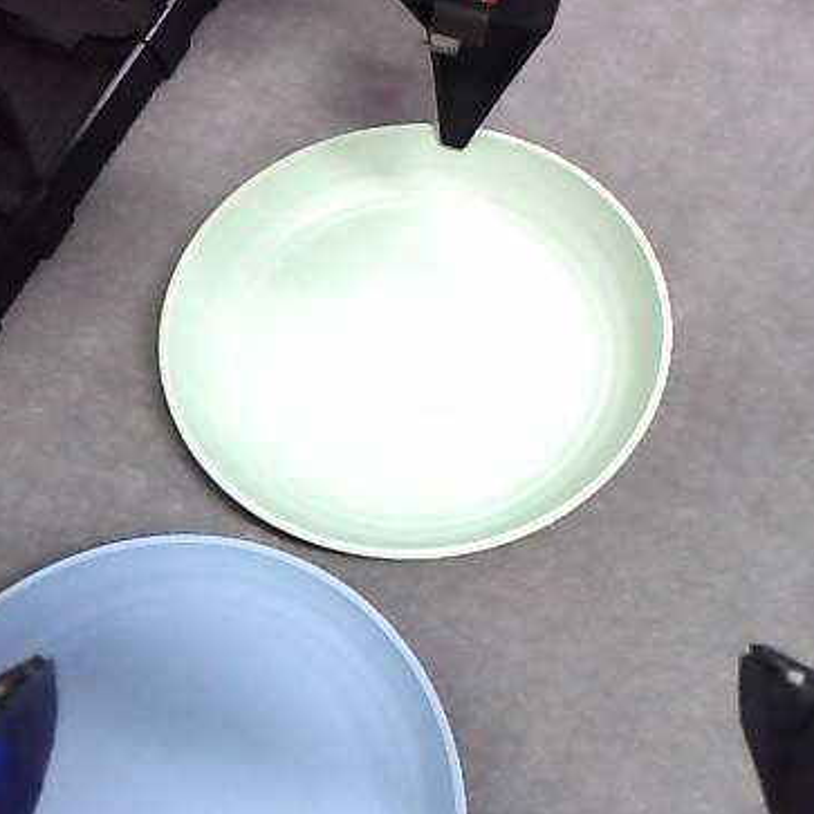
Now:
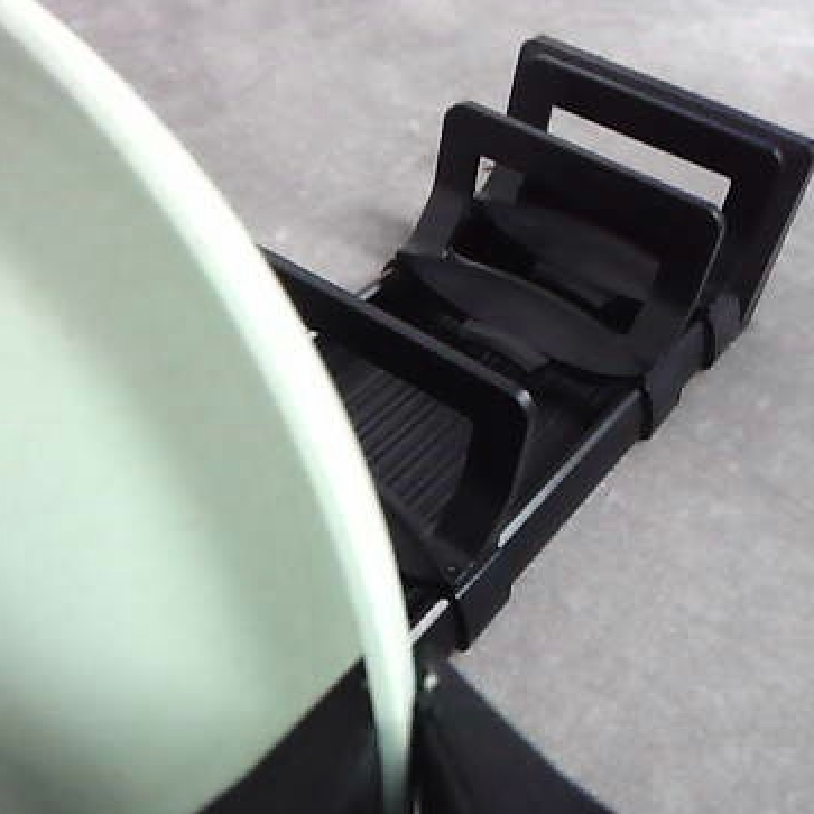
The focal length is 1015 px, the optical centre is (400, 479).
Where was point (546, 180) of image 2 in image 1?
out of view
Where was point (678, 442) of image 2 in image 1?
[194, 74]
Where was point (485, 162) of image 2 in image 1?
out of view
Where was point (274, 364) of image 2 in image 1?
out of view
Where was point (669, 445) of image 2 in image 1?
[187, 78]
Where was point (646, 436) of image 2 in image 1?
[168, 76]
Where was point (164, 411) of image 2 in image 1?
out of view
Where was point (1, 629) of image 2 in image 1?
out of view
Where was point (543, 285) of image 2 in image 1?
out of view
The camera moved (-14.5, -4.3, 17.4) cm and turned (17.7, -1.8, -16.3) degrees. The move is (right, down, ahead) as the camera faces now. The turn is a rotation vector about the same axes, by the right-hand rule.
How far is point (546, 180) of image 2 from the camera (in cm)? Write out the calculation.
Match in image 1: out of view, so can't triangulate
Estimated depth: about 35.7 cm
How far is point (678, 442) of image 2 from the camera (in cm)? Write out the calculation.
Match in image 1: (194, 74)
Lens distortion: small
With the camera's turn undone = (194, 74) rotated by (-17.7, 1.8, 16.3) degrees = (311, 371)
Disparity in x = 311 - 678 = -367 px
Pixels from centre = 311 - 400 = -89 px
Depth = (focal length * move right - pixels from centre * move ahead) / disparity = (1015 * (-14.5) - (-89) * 17.4) / (-367) = (-14717.5 - (-1548.6)) / (-367) = -13168.9 / (-367) = 35.9 cm
